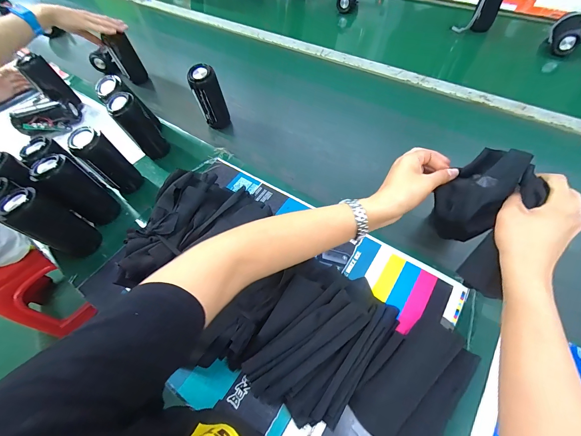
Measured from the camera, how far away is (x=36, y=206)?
1.359 ft

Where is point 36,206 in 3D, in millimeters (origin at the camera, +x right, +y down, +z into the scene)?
(-396, -17, 415)

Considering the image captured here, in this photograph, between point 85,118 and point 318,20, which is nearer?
point 85,118

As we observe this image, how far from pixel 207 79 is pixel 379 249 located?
1.629 ft

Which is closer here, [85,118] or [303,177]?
[303,177]

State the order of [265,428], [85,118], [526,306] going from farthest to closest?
[85,118] > [265,428] > [526,306]

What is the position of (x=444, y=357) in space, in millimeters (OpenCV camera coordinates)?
(209, 189, 362)

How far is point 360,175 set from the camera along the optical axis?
585 millimetres

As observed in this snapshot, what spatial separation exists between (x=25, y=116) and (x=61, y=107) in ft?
0.24

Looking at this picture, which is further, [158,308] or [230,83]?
[230,83]

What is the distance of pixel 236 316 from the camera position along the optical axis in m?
0.37

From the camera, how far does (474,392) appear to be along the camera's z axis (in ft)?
1.15

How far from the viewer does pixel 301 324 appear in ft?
1.21

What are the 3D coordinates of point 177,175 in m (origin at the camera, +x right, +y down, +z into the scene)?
(-0.190, -0.071, 0.448)

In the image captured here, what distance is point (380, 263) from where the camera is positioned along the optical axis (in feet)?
1.52

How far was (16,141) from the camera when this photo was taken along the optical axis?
668 millimetres

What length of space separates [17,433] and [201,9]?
1.74 metres

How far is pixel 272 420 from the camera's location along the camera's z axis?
0.35m

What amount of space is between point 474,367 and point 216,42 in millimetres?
1147

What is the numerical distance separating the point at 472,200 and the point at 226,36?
97.7 centimetres

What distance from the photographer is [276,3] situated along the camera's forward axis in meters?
1.27

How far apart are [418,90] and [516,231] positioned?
538 mm

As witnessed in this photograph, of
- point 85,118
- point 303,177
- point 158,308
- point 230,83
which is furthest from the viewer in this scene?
point 230,83
